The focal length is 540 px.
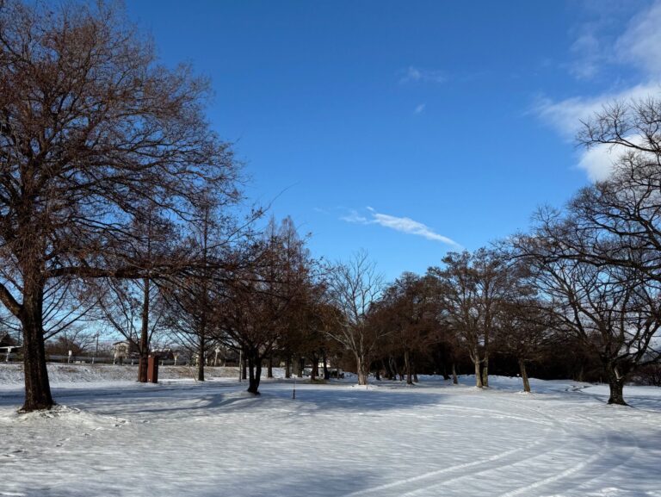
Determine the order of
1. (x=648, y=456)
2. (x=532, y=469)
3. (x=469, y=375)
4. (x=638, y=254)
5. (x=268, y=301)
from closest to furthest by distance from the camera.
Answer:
(x=532, y=469), (x=648, y=456), (x=268, y=301), (x=638, y=254), (x=469, y=375)

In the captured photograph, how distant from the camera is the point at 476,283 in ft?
134

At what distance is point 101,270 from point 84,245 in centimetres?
94

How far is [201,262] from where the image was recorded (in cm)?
1285

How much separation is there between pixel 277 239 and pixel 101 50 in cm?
613

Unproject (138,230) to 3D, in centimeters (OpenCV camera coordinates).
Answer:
(-446, -42, 1262)

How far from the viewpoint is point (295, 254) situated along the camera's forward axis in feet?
56.8

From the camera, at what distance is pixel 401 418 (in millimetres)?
17594

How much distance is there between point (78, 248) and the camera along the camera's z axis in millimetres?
10805

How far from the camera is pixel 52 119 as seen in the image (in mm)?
11906

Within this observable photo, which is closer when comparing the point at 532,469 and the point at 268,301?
the point at 532,469

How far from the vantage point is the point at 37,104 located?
12148 mm

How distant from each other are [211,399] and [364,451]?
10476 millimetres

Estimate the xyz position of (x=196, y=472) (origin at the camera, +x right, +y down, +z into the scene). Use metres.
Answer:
(-2.02, 3.37, 8.20)

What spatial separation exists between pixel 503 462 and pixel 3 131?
39.8 ft

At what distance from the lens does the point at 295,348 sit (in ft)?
129

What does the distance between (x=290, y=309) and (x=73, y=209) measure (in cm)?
915

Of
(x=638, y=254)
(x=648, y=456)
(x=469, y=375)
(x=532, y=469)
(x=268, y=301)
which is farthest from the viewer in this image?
(x=469, y=375)

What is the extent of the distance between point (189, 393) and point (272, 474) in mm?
16310

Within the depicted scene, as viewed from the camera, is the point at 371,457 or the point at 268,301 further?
the point at 268,301

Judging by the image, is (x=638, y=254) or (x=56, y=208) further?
(x=638, y=254)

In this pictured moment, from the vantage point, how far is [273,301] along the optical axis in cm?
1884

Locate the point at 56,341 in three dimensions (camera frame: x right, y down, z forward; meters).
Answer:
(-31.87, 10.81, 63.22)
